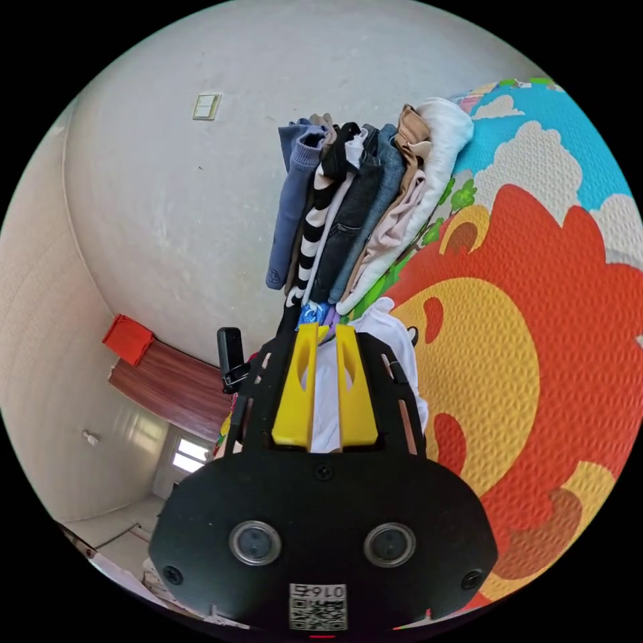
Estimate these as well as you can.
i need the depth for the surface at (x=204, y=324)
~185.5 centimetres.

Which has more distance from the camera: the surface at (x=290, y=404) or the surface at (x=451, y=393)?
The surface at (x=451, y=393).

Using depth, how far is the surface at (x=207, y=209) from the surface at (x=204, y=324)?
~132.4 centimetres.

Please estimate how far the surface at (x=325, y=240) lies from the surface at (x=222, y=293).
~135.0 centimetres.

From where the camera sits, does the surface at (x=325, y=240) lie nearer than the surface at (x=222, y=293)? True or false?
True.

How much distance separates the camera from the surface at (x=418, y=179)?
~27.9 centimetres.

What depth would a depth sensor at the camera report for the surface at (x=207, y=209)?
~90.4 centimetres.

